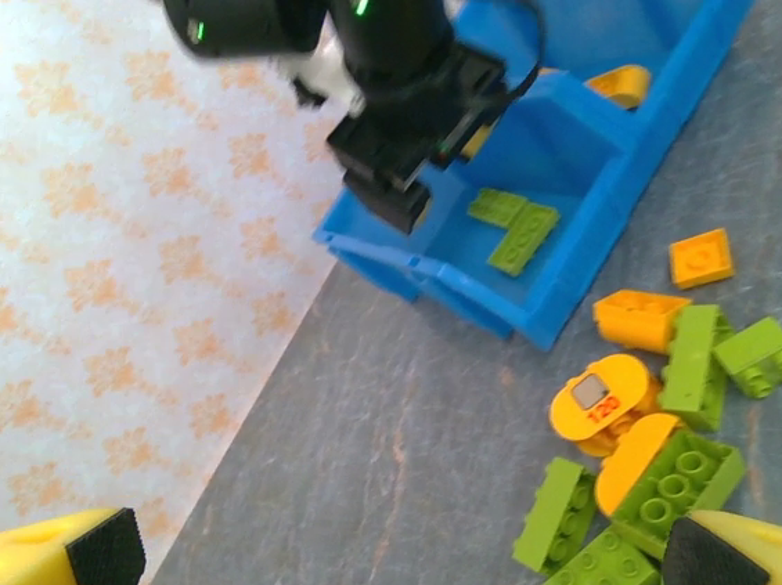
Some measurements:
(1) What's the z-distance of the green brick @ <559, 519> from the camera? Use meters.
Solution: I'd say 0.301 m.
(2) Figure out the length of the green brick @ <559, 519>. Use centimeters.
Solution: close to 6.2 cm
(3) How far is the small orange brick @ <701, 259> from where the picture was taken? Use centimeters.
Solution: It's 33.9 cm away.
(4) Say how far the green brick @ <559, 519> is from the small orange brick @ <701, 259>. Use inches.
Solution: 7.3 in or so.
